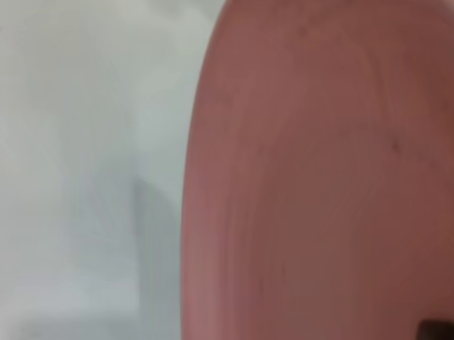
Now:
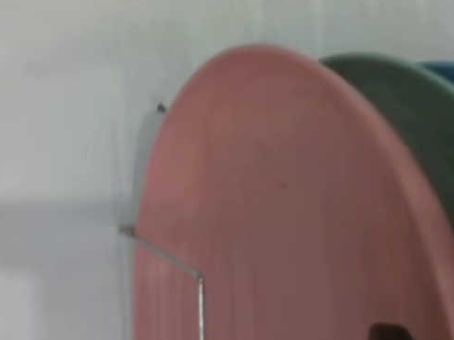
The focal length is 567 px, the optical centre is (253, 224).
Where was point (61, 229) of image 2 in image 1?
[178, 258]
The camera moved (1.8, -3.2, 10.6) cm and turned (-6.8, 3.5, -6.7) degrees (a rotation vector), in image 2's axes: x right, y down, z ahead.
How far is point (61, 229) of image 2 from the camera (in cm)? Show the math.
Same point in image 1: (178, 258)
Lens distortion: small
Without the rotation = (178, 258) rotated by (6.8, -3.5, 6.7) degrees = (143, 180)
Disparity in x = 143 - 61 = 82 px
Pixels from centre = 143 - 253 = -110 px
Depth = (focal length * move right - pixels from centre * move ahead) / disparity = (567 * 1.8 - (-110) * 10.6) / 82 = (1020.6 - (-1166)) / 82 = 2186.6 / 82 = 26.7 cm
